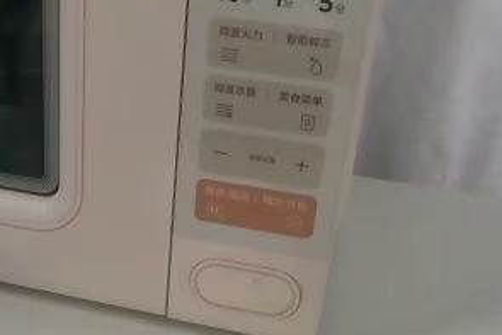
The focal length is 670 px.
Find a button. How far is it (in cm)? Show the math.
Pixel: (245, 286)
Edge pixels: (189, 278), (300, 298)
Size in the image = sqrt((300 - 189)^2 + (298 - 278)^2) = 113 px
Physical size ≈ 5.8 cm
Distance from the camera = focal length * physical size / size in the image = 670 * 5.8 / 113 = 34.4 cm
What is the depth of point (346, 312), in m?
0.41
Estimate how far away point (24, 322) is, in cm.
37.1
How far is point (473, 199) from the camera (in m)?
0.57
